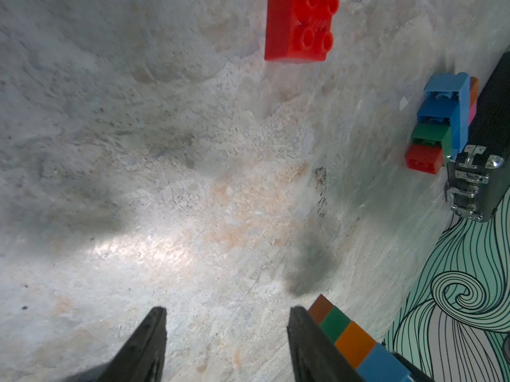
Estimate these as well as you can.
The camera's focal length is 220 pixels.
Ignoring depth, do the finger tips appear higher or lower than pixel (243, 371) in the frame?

higher

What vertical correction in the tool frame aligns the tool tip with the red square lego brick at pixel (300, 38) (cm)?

10.2 up

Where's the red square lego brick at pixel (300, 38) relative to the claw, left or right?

right

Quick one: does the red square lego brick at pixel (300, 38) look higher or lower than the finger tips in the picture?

higher

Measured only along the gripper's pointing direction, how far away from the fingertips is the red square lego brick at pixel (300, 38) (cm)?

6.9

